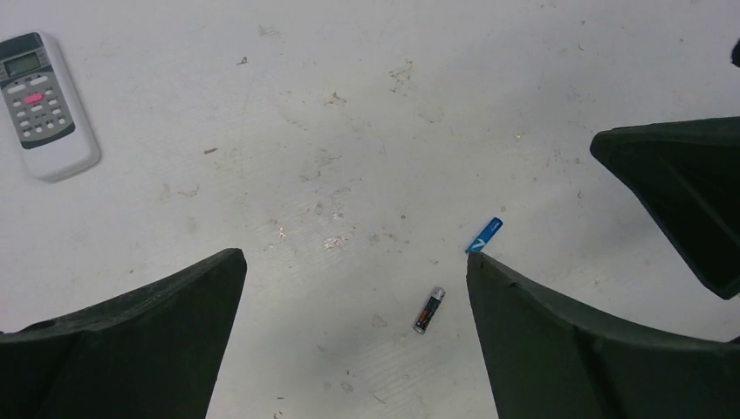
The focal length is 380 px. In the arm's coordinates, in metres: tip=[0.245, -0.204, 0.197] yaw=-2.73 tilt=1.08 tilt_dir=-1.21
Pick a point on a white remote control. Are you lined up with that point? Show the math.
White remote control: at (60, 152)
Spot straight below the gripper: (345, 273)
Error right in the picture ≈ -0.245 m
Error up in the picture ≈ 0.097 m
Picture right, in the arm's axes = (cos(yaw), sin(yaw)) = (cos(-2.73), sin(-2.73)) = (-0.916, -0.400)
Picture up, in the arm's axes = (-sin(yaw), cos(yaw)) = (0.400, -0.916)
Move = error right · picture right + error up · picture up = -0.245 · (-0.916, -0.400) + 0.097 · (0.400, -0.916) = (0.263, 0.009) m
New position = tip + move = (0.245, -0.204) + (0.263, 0.009) = (0.508, -0.195) m
Length of the move = √(0.263² + 0.009²) = 0.263 m
Lined up (within 0.02 m)? 0.263 ≥ 0.02, so no
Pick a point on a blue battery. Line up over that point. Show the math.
Blue battery: at (484, 237)
Spot straight below the gripper: (345, 273)
Error right in the picture ≈ 0.124 m
Error up in the picture ≈ 0.032 m
Picture right, in the arm's axes = (cos(yaw), sin(yaw)) = (cos(-2.73), sin(-2.73)) = (-0.916, -0.400)
Picture up, in the arm's axes = (-sin(yaw), cos(yaw)) = (0.400, -0.916)
Move = error right · picture right + error up · picture up = 0.124 · (-0.916, -0.400) + 0.032 · (0.400, -0.916) = (-0.101, -0.079) m
New position = tip + move = (0.245, -0.204) + (-0.101, -0.079) = (0.144, -0.283) m
Length of the move = √((-0.101)² + (-0.079)²) = 0.128 m
Lined up before moving (within 0.02 m)? 0.128 ≥ 0.02, so no
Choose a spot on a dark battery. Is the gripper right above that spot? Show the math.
Dark battery: at (438, 292)
Spot straight below the gripper: (345, 273)
Error right in the picture ≈ 0.081 m
Error up in the picture ≈ -0.017 m
Picture right, in the arm's axes = (cos(yaw), sin(yaw)) = (cos(-2.73), sin(-2.73)) = (-0.916, -0.400)
Picture up, in the arm's axes = (-sin(yaw), cos(yaw)) = (0.400, -0.916)
Move = error right · picture right + error up · picture up = 0.081 · (-0.916, -0.400) + (-0.017) · (0.400, -0.916) = (-0.081, -0.017) m
New position = tip + move = (0.245, -0.204) + (-0.081, -0.017) = (0.164, -0.221) m
Length of the move = √((-0.081)² + (-0.017)²) = 0.083 m
Lined up (within 0.02 m)? 0.083 ≥ 0.02, so no
